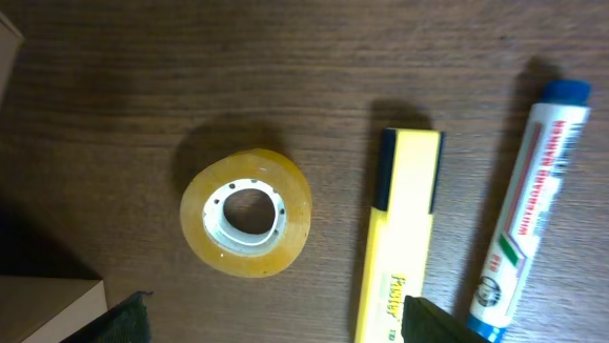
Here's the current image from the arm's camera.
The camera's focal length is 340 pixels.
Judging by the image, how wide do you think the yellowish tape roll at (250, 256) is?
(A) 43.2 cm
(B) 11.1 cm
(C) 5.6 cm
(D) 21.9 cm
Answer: (C)
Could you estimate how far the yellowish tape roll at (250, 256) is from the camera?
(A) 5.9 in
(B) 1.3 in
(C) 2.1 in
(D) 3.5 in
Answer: (A)
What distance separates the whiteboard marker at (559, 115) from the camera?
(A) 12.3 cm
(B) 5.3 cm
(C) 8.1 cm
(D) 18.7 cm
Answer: (A)
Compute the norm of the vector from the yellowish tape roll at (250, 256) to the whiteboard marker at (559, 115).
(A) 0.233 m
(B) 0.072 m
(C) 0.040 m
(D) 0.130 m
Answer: (D)
